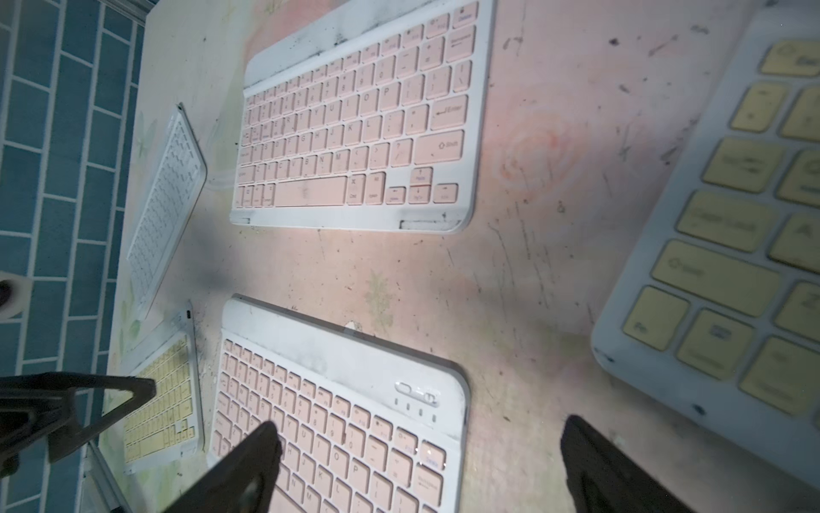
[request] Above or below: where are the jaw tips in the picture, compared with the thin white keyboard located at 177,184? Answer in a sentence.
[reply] The jaw tips appear below the thin white keyboard located at 177,184 in the picture.
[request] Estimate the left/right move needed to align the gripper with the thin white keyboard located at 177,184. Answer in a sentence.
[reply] It's 12.1 inches left.
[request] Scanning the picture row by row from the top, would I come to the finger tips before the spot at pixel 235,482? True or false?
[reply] True.
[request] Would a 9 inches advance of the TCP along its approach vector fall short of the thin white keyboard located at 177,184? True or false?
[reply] True.
